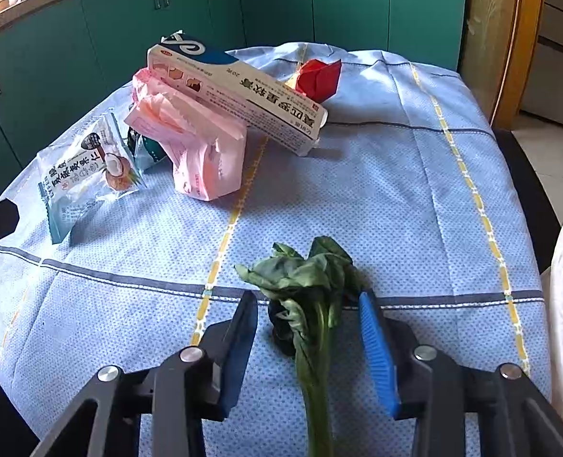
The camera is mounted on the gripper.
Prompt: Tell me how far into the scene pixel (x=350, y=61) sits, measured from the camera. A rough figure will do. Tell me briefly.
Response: The z-distance from the camera to pixel (x=350, y=61) is 353 millimeters.

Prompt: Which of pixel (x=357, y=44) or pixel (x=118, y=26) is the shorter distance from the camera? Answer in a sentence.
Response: Of pixel (x=357, y=44) and pixel (x=118, y=26), the one in front from the camera's view is pixel (x=118, y=26).

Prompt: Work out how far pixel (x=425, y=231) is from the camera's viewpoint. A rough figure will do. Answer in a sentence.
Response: As far as I can tell, pixel (x=425, y=231) is 155 millimeters from the camera.

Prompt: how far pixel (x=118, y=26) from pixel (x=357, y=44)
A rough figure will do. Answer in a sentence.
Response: A straight line from pixel (x=118, y=26) to pixel (x=357, y=44) would be 1260 millimeters long.

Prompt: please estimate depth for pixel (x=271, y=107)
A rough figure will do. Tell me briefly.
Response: The depth of pixel (x=271, y=107) is 189 millimeters.

